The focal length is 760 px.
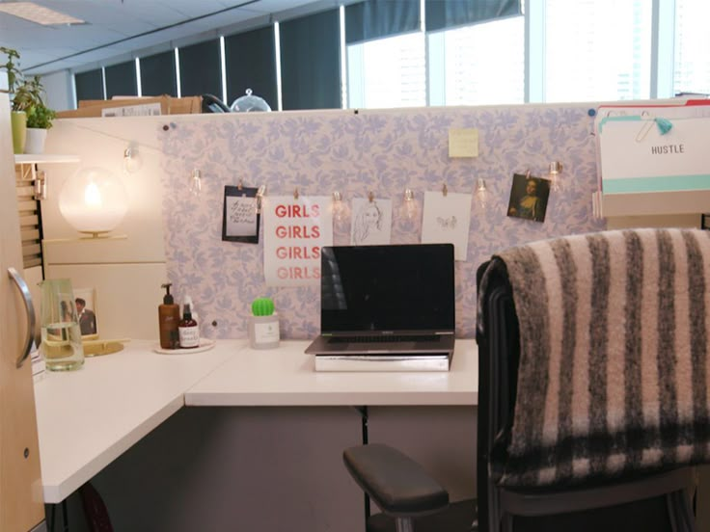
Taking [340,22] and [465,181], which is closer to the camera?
[465,181]

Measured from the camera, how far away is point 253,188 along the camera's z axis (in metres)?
2.03

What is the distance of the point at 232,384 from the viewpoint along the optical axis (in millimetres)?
1604

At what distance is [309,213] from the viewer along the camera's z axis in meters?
2.01

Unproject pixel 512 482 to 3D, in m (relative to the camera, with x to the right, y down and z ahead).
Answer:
(0.19, 0.26, 0.90)

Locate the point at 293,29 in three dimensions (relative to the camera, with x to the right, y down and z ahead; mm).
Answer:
(-583, -2253, 7215)

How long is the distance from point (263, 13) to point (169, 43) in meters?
1.52

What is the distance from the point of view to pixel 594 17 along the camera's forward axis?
498 centimetres

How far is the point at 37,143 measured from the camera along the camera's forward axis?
1.92 metres

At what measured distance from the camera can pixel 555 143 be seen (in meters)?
1.93

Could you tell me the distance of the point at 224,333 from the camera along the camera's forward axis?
6.79 ft

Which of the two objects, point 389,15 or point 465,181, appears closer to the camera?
point 465,181

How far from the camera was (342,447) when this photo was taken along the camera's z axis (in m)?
1.91

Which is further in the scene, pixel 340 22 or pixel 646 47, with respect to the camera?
pixel 340 22

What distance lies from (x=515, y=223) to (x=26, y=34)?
6.81 m

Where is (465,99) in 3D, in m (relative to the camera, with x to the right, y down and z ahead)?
(0.86, -1.30, 5.92)

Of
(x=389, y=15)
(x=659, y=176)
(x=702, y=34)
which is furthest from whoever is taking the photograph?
(x=389, y=15)

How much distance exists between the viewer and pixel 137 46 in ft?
27.6

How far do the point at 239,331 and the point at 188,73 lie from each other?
669cm

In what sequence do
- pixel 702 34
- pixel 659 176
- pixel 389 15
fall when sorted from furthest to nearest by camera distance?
pixel 389 15
pixel 702 34
pixel 659 176

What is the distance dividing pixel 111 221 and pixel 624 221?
131 centimetres

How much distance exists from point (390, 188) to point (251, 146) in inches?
15.2

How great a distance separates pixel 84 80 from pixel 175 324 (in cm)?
828
